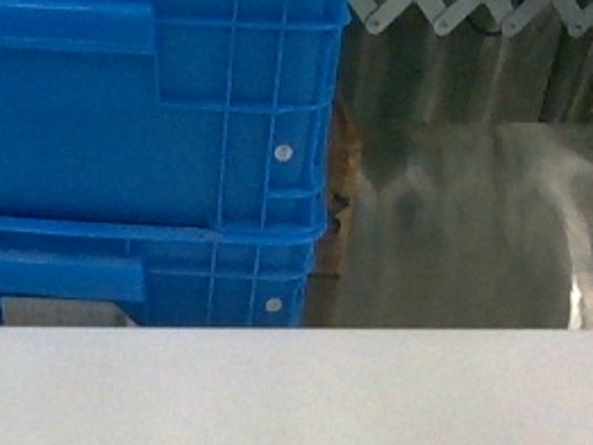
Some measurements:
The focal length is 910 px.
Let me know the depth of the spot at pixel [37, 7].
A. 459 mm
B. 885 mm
A.
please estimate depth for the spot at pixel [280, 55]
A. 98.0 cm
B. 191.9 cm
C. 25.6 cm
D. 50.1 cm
D.
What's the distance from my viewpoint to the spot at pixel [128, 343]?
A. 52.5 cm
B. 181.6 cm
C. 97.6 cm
A.
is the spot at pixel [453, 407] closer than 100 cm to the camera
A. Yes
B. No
A.
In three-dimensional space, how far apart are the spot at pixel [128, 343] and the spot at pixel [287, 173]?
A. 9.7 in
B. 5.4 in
B.
